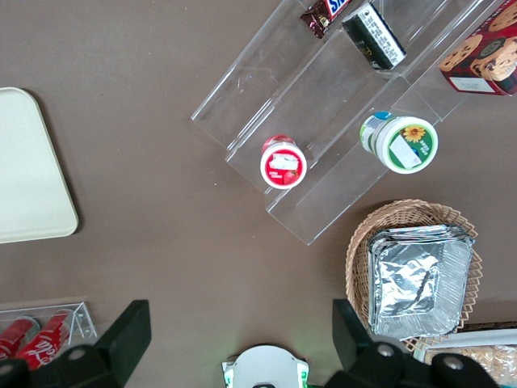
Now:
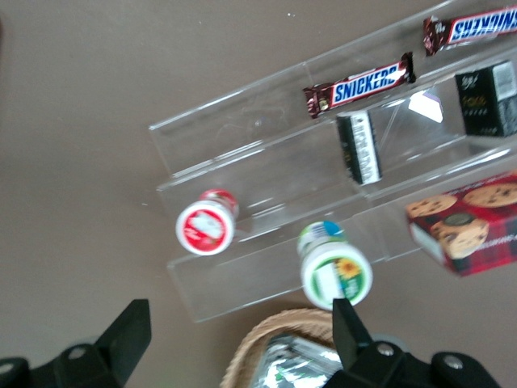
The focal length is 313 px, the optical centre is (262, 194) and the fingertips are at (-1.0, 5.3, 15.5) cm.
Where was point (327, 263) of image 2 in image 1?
[396, 136]
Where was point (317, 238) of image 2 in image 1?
[375, 128]
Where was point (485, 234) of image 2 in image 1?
out of view
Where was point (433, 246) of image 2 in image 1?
[477, 82]
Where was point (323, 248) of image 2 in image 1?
[386, 129]
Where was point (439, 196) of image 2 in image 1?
[464, 41]
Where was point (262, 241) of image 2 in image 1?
[329, 159]
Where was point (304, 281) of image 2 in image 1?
[384, 161]
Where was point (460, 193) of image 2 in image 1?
[483, 28]
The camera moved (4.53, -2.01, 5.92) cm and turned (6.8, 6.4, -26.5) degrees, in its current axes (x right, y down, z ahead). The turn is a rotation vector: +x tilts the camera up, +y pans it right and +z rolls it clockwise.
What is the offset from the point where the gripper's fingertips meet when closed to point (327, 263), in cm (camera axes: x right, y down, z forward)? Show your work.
Match in image 1: (396, 136)
Lens distortion: small
Without the rotation = (396, 136) rotated by (-6.8, -6.4, 26.5) degrees = (360, 229)
Disparity in y = 229 - 263 = -34 px
Pixels from centre = 229 - 194 = 35 px
Depth = (focal length × move down - pixels from centre × move ahead) / disparity = (313 × (-2.01) - 35 × 5.92) / (-34) = (-629.13 - 207.2) / (-34) = -836.33 / (-34) = 24.6 cm
Right of the camera = (x - centre x) × depth / focal length = (327 - 262) × 24.6 / 313 = 5.1 cm
Down from the camera = (y - centre y) × depth / focal length = (263 - 194) × 24.6 / 313 = 5.4 cm
Offset = (right, down, depth) - fingertips = (5.1, 5.4, 24.6) - (-1.0, 5.3, 15.5) = (6.1, 0.1, 9.1) cm
Between the fingers? no
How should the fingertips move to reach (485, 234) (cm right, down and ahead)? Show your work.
Match in image 1: out of view, so can't triangulate
Estimated depth ≈ 24.2 cm
Right of the camera ≈ 17.5 cm
Down from the camera ≈ 3.2 cm
Offset = (right, down, depth) - fingertips = (17.5, 3.2, 24.2) - (-1.0, 5.3, 15.5) = (18.5, -2.1, 8.7) cm
Between the fingers? no
